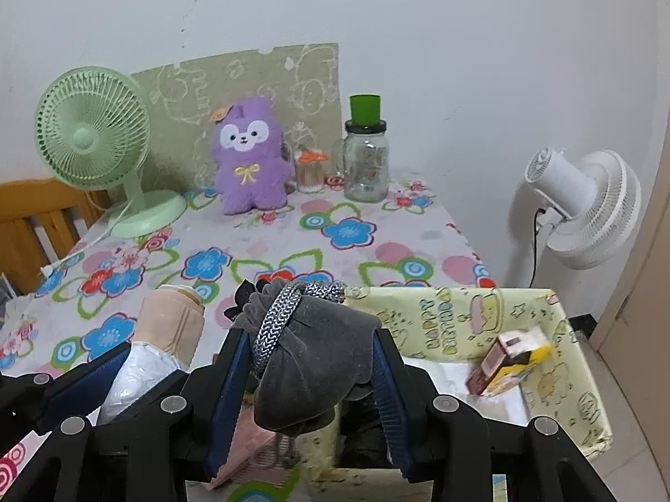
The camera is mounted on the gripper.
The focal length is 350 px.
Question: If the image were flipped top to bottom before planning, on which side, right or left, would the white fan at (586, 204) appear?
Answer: right

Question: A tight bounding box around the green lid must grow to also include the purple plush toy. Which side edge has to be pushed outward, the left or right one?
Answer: left

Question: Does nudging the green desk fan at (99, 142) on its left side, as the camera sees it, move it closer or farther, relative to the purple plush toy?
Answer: closer

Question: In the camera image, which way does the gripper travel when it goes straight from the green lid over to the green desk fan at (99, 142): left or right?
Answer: left

